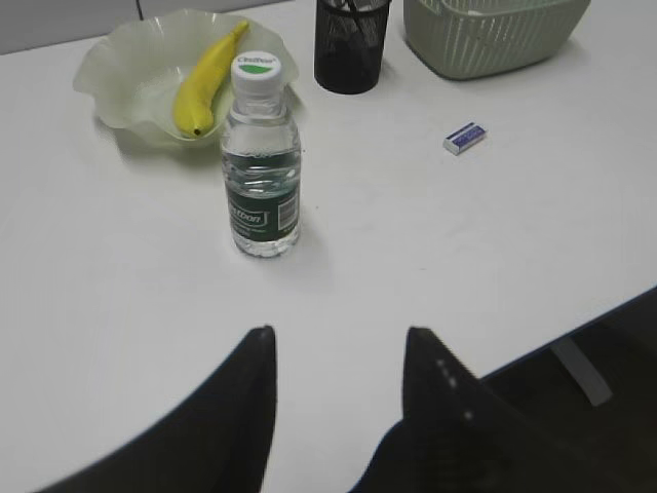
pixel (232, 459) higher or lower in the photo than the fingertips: Lower
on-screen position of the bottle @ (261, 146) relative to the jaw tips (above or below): Above
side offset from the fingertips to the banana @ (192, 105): Left 13cm
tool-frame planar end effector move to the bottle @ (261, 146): Left 5cm, then up 1cm
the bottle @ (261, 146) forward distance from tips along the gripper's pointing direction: 23cm
